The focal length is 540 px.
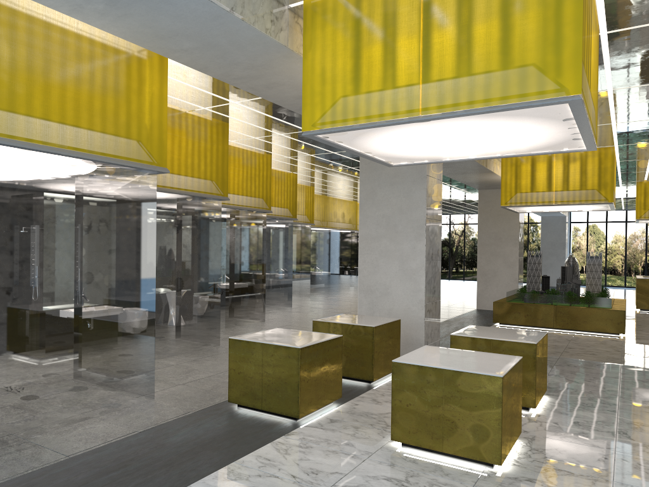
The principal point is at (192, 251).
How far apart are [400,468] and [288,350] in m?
2.22

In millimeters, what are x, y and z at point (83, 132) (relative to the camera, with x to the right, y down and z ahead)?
(-1574, -1721, 7791)

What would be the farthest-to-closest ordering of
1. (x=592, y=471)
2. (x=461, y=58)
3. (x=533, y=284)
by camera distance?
1. (x=533, y=284)
2. (x=592, y=471)
3. (x=461, y=58)

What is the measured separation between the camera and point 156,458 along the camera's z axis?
6.66 meters

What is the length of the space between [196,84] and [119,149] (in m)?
3.42

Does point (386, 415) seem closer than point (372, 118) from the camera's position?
No

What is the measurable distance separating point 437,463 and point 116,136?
625 cm

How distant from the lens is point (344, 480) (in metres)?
6.08

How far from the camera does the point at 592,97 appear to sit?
22.8 ft

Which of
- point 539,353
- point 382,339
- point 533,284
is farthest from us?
point 533,284

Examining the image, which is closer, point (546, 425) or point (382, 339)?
point (546, 425)

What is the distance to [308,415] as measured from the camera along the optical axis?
844 cm

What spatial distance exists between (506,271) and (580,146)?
17.9 metres

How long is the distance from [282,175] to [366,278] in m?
10.1

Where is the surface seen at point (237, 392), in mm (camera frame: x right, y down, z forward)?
(700, 2256, 8652)

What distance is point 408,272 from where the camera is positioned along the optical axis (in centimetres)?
1288

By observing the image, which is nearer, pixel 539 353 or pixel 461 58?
pixel 461 58

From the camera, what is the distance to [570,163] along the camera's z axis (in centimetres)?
1737

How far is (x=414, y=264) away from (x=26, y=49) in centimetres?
981

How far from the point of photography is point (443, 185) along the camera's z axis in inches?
1073

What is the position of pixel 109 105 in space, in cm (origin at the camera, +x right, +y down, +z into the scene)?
(-125, -221, 819)

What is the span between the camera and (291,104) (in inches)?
409

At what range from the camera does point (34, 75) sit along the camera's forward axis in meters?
7.14
